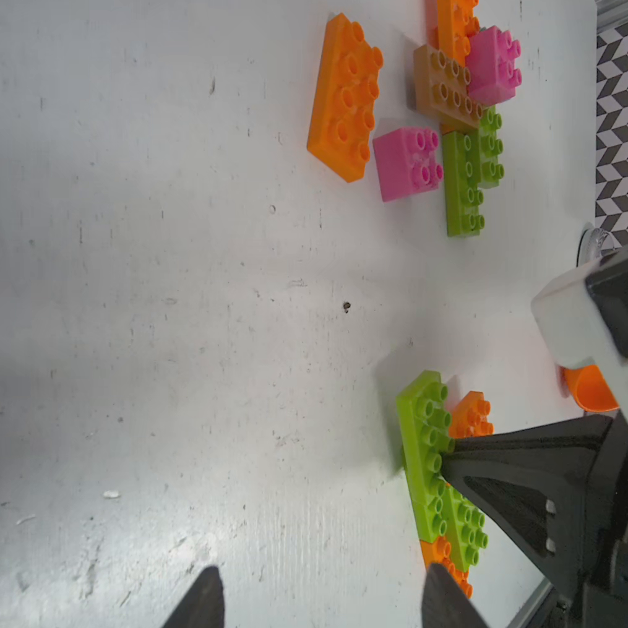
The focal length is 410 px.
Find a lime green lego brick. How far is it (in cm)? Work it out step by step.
Pixel: (425, 421)
Edge pixels: (419, 376), (439, 536)
Size in pixels = √((439 − 419)² + (536 − 376)²) = 161 px
Actual size ≈ 9.3 cm
Depth = focal length × actual size / size in pixels = 410 × 9.3 / 161 = 23.7 cm
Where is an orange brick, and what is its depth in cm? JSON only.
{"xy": [351, 60], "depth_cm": 19.7}
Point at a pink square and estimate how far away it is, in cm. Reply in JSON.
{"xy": [405, 150], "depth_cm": 22.1}
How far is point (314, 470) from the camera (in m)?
0.201
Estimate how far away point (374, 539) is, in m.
0.235
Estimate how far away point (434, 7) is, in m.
0.276
